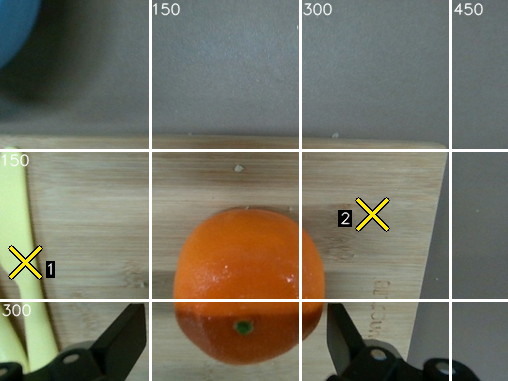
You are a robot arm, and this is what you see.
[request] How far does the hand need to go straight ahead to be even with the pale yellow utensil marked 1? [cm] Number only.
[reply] 1.4
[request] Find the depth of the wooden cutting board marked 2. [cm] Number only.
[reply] 17.7
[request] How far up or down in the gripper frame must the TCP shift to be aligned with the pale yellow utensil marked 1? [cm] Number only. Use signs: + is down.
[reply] -2.1
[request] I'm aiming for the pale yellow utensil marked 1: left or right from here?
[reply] left
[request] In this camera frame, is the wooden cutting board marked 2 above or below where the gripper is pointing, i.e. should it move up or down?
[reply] up
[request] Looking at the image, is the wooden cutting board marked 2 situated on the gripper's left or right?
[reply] right
